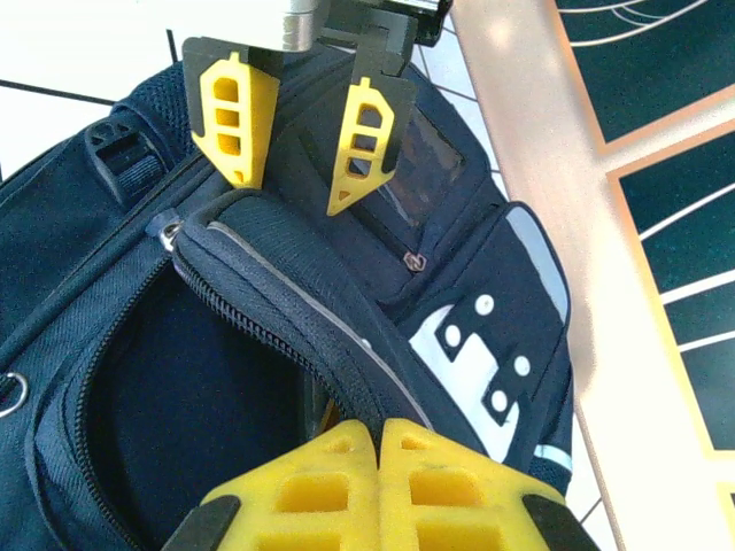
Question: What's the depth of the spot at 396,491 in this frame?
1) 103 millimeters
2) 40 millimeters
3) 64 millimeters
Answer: 3

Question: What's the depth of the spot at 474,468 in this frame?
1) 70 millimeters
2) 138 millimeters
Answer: 1

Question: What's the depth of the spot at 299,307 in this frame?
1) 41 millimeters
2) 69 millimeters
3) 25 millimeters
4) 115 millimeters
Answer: 4

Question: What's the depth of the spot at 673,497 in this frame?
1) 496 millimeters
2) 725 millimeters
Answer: 1

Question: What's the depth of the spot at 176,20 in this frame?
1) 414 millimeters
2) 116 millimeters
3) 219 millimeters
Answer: 2

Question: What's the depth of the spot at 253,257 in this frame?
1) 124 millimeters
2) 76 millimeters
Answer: 1

